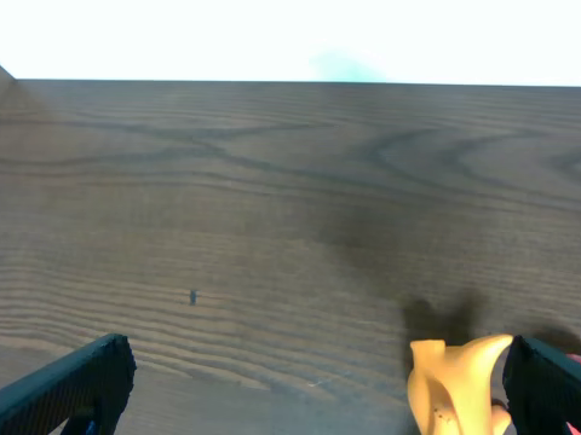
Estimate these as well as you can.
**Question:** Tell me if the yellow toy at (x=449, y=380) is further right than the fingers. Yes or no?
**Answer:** Yes

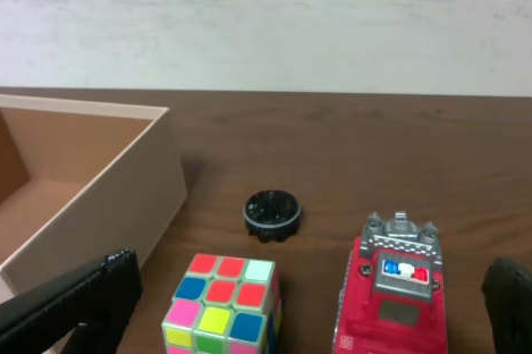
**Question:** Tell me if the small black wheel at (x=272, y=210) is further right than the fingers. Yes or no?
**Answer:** No

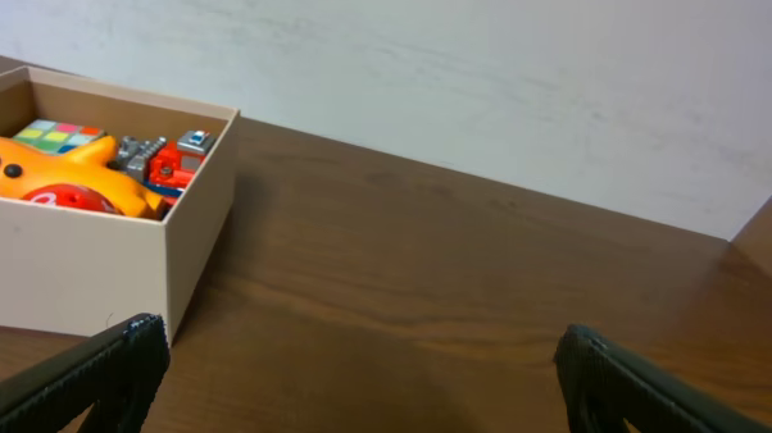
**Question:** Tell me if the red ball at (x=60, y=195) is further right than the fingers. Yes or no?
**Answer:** No

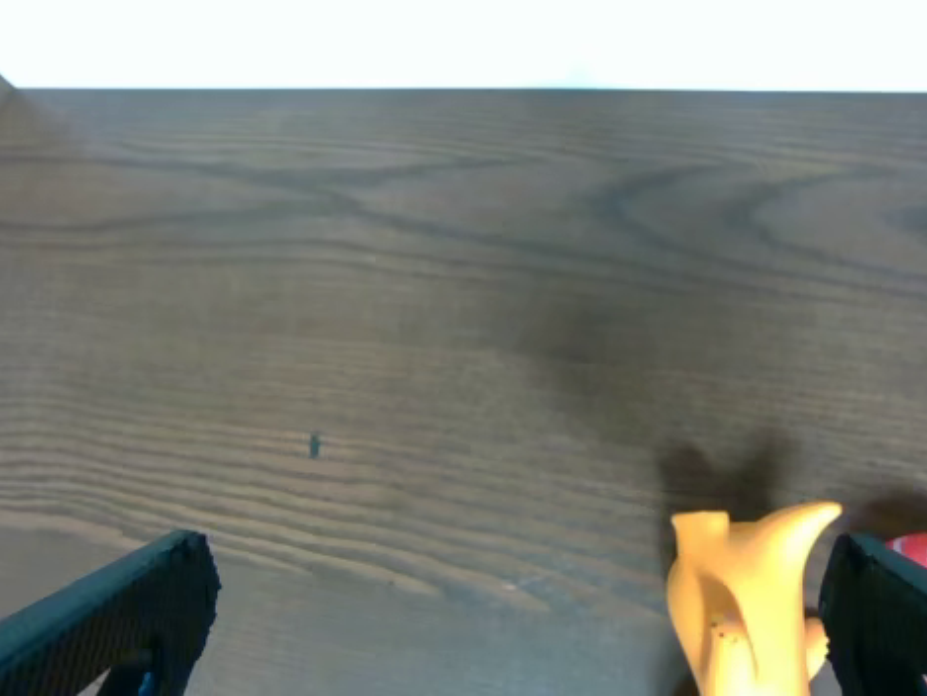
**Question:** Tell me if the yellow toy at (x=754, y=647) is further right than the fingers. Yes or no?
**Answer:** Yes

